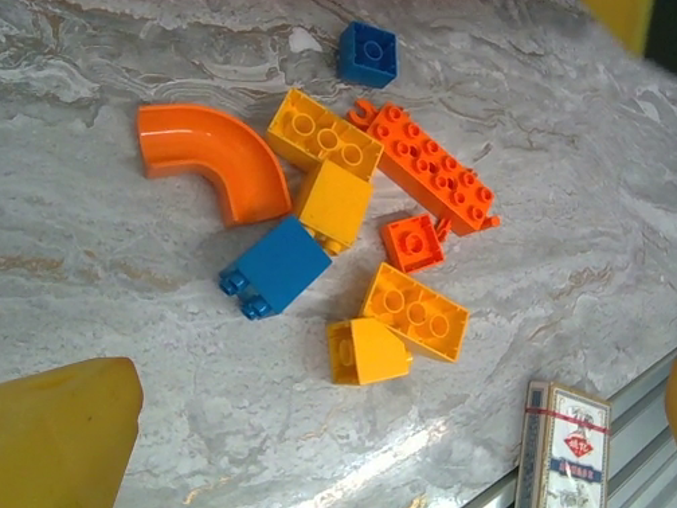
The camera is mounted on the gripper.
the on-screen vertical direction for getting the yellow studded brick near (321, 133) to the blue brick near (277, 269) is down
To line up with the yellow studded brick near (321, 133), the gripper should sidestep left.
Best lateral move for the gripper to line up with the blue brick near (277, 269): left.
